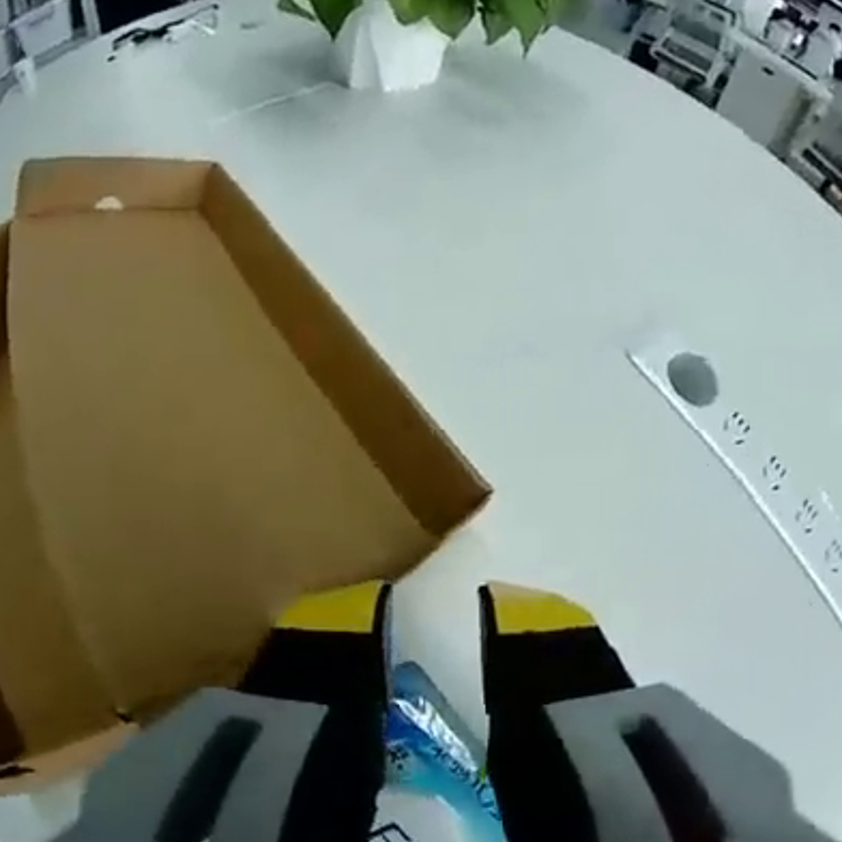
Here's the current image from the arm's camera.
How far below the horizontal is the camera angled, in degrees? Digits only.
64
